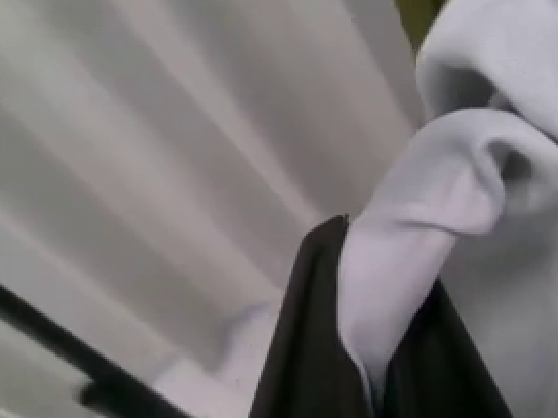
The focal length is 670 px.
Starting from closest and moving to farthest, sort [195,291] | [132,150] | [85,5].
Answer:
[85,5]
[132,150]
[195,291]

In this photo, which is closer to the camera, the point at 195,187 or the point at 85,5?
the point at 85,5

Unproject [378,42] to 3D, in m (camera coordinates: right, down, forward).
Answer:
(0.174, -0.287, 1.165)

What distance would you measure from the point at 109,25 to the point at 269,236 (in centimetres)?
55.6

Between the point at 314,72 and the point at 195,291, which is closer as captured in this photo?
the point at 314,72

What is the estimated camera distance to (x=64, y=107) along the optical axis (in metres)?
1.135

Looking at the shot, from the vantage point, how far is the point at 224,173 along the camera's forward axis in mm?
1296

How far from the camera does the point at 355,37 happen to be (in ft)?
3.759

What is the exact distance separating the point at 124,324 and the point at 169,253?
0.633 feet

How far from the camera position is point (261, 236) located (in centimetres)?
141.3

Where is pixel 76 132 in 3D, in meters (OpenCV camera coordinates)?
(-0.350, -0.132, 1.179)

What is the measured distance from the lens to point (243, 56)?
1.132 m

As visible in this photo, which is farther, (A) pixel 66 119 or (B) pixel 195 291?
(B) pixel 195 291

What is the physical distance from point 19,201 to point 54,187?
0.232 feet

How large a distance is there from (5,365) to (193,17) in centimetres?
87.1

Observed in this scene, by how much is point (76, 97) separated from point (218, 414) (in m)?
0.739

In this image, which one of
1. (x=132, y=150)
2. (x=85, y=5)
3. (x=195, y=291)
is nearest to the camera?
(x=85, y=5)

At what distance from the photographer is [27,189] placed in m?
1.173

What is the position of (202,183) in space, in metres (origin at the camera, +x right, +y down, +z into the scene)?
(-0.145, -0.047, 1.293)

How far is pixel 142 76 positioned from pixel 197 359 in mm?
669

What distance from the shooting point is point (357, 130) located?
1300mm

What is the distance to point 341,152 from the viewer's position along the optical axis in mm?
1326

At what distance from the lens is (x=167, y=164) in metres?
1.250
